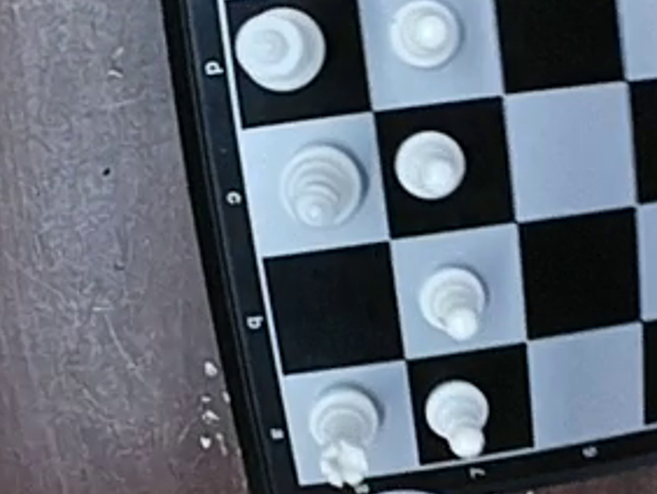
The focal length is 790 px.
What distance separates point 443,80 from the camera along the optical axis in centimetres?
18.2

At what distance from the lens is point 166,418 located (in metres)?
0.222

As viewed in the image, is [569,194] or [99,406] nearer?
[569,194]

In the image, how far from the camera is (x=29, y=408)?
0.223m

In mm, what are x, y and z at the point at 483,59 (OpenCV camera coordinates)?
(36, -44, 181)

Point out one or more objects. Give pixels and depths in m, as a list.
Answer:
- board (634, 43): 0.179 m

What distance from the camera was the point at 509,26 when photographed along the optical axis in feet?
0.586

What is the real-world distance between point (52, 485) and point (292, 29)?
0.156 m

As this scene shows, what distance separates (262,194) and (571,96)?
0.257 feet

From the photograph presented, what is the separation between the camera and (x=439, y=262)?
0.193m

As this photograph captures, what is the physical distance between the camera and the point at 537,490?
22.6 centimetres

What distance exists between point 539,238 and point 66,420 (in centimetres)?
14.4

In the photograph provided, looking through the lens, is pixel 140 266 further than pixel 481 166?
Yes

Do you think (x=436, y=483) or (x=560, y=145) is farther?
(x=436, y=483)

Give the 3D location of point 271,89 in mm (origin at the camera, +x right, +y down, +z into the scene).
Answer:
(-14, -37, 183)

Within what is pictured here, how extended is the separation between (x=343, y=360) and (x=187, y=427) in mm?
56

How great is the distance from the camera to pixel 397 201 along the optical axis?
0.189m

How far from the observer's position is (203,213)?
0.192 metres
